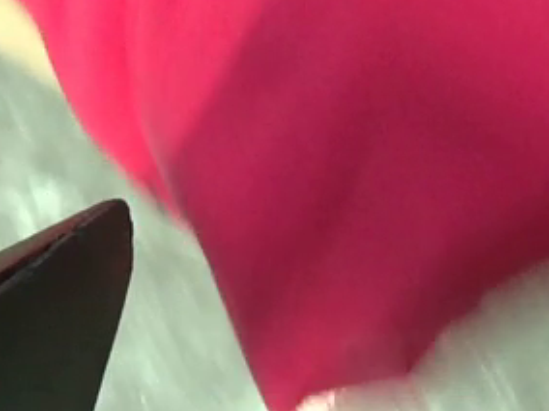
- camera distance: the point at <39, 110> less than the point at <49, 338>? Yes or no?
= no
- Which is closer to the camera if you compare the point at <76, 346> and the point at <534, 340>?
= point at <76, 346>
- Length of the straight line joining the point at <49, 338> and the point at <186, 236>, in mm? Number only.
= 134
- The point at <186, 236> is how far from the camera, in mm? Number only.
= 254
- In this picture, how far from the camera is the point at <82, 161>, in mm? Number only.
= 266
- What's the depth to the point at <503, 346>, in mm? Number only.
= 222
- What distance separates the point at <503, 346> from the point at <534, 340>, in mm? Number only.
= 9
